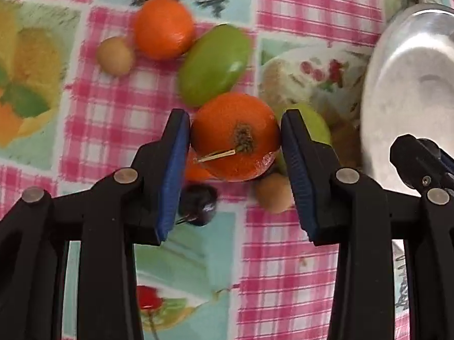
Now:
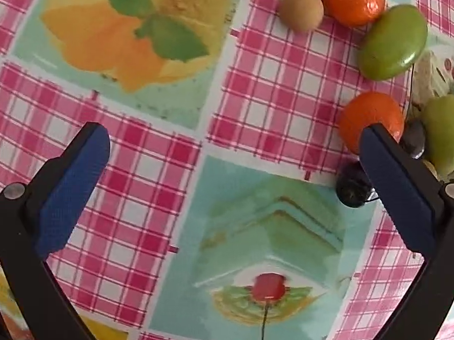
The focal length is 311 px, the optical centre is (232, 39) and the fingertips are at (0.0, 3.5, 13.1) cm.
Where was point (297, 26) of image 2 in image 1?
[112, 71]
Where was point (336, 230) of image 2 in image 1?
[194, 246]
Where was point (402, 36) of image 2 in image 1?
[209, 61]
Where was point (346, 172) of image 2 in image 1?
[182, 196]
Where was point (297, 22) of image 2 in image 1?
[110, 68]
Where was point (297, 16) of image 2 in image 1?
[106, 63]
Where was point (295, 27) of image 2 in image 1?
[111, 72]
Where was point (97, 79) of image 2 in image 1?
out of view
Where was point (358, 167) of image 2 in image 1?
[191, 191]
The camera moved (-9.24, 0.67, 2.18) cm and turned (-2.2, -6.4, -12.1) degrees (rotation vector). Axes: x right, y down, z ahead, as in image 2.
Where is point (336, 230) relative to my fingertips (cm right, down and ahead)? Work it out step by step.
In image 1: (194, 246)
Lens distortion: too large to triangulate
Depth ≈ 15.0 cm
Right of the camera ≈ 6.1 cm
Down from the camera ≈ 11.2 cm
Offset = (right, down, depth) − fingertips = (6.1, 11.2, 15.0) − (0.0, 3.5, 13.1) = (6.1, 7.7, 1.9) cm
Would closing now pinch that exact spot? no
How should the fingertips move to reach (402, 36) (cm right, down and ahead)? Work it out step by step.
In image 1: (209, 61)
Lens distortion: too large to triangulate
Depth ≈ 15.9 cm
Right of the camera ≈ 9.7 cm
Down from the camera ≈ -0.2 cm
Offset = (right, down, depth) − fingertips = (9.7, -0.2, 15.9) − (0.0, 3.5, 13.1) = (9.7, -3.7, 2.8) cm
Would closing now pinch that exact spot? no
